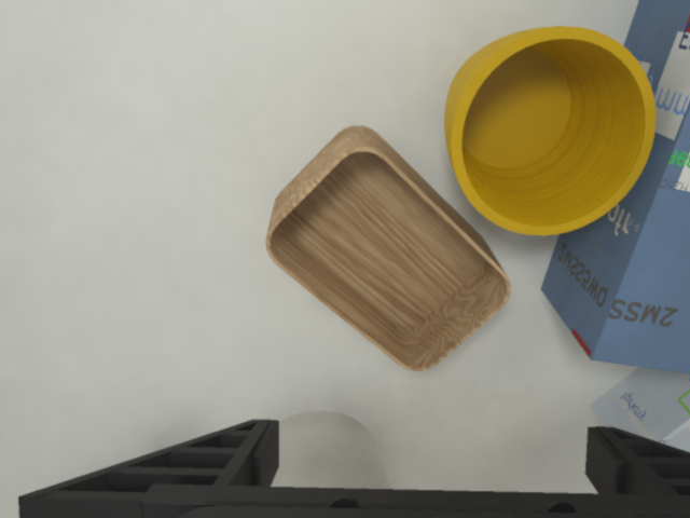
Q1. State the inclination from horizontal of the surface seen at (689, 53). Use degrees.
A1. ~90 deg

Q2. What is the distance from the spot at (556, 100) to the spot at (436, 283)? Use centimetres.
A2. ~12.0 cm

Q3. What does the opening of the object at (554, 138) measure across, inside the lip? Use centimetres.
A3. ~7.9 cm

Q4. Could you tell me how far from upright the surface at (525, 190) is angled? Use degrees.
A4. ~9 deg

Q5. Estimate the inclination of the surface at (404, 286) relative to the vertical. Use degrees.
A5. ~90 deg

